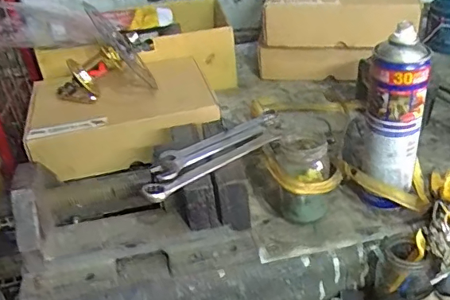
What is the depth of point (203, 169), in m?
0.549
